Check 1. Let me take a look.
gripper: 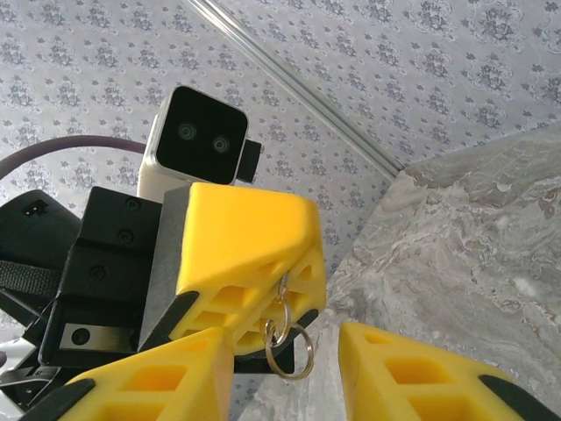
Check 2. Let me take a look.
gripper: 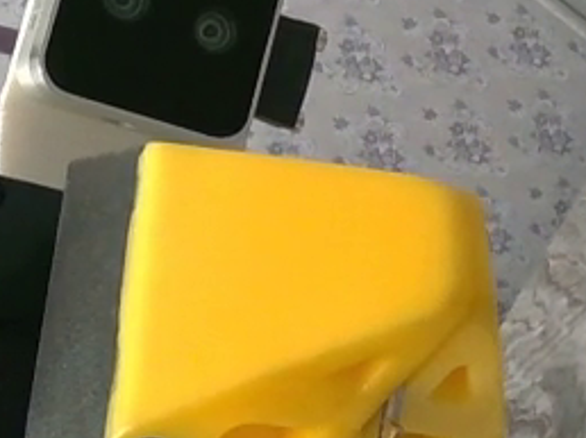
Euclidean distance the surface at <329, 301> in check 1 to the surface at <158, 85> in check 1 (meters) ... 0.586
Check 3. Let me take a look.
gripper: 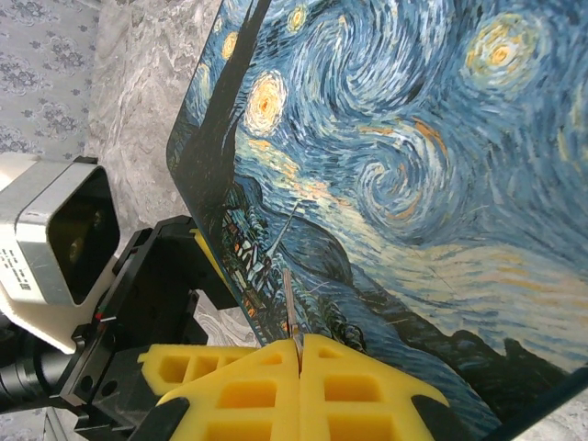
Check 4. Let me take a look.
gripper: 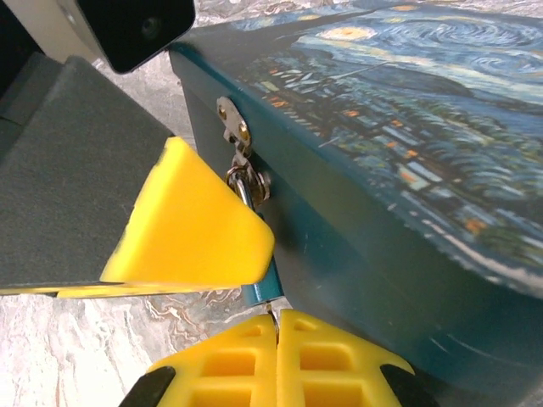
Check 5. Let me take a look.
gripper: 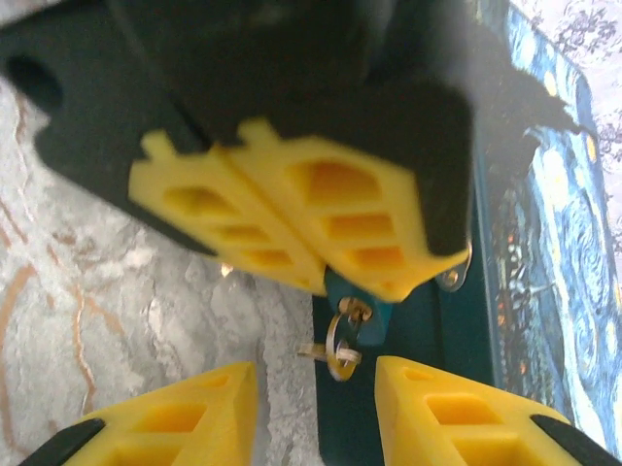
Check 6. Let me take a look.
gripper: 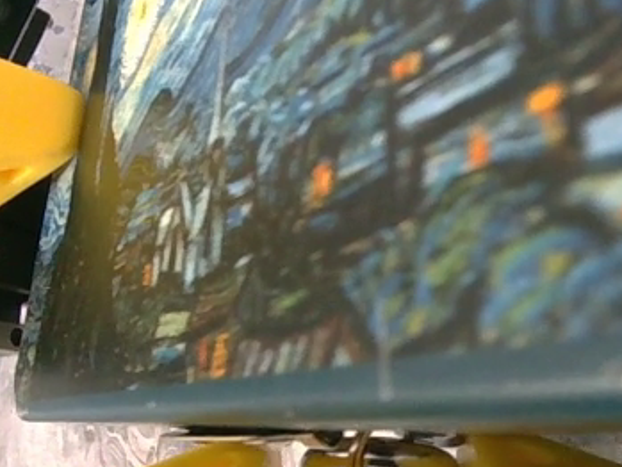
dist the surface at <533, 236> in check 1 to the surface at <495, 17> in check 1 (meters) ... 0.285
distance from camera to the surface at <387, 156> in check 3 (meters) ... 0.089
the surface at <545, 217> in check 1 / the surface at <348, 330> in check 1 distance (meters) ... 0.426
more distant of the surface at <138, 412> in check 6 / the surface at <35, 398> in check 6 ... surface at <35, 398> in check 6
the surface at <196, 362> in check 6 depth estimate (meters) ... 0.067
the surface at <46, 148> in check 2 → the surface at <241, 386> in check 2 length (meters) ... 0.093
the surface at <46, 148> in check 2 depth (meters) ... 0.166
